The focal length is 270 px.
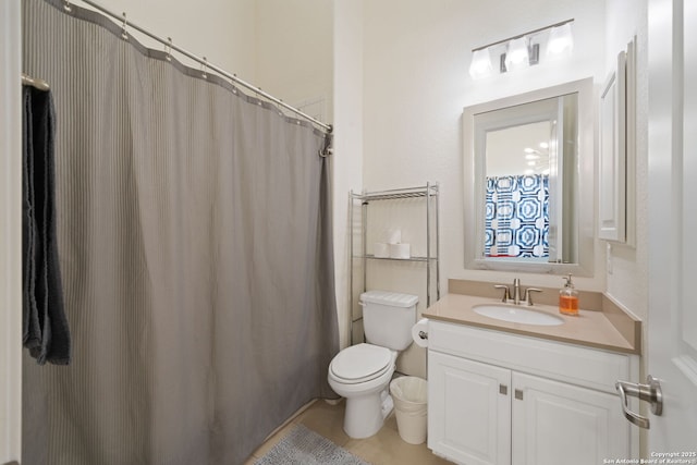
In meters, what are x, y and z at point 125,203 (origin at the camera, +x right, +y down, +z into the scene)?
(-0.82, -0.11, 1.00)

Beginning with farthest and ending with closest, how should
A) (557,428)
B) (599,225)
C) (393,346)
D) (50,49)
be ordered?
(393,346)
(599,225)
(557,428)
(50,49)

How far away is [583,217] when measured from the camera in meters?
1.44

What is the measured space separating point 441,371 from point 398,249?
817mm

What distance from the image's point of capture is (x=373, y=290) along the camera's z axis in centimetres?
215

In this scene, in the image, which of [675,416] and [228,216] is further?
[228,216]

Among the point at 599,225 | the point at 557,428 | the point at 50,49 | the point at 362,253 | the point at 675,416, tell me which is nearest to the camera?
the point at 675,416

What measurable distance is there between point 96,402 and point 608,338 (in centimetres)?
185

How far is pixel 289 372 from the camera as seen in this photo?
1.67 meters

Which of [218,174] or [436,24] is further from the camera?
[436,24]

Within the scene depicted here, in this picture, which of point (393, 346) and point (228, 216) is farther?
point (393, 346)

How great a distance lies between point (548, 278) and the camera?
60.5 inches

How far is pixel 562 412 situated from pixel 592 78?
5.23 feet

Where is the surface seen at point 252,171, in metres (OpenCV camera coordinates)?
(-0.51, -0.33, 1.46)

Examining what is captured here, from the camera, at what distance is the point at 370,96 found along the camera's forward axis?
2.17m

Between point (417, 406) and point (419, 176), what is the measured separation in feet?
4.70

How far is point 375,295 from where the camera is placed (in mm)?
1951

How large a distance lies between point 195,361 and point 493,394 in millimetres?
1314

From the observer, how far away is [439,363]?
133cm

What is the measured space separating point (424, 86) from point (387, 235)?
108cm

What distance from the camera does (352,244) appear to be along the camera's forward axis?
210 centimetres

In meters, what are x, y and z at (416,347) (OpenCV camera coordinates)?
(0.48, 0.82, 1.95)

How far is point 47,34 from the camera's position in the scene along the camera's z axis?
31.7 inches
